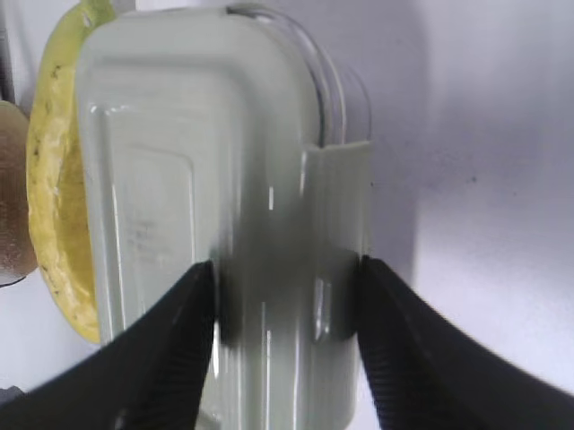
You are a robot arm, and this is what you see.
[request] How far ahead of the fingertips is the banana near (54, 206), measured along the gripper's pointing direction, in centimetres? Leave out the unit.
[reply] 11.2
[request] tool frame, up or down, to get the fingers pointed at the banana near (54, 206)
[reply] down
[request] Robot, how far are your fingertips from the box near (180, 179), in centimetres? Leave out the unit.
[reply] 4.1
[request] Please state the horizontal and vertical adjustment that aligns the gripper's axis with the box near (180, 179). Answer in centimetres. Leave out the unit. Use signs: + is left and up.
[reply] 2.7, 3.0
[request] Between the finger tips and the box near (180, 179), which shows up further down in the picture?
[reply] the finger tips
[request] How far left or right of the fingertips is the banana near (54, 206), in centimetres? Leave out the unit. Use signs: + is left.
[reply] 11.8
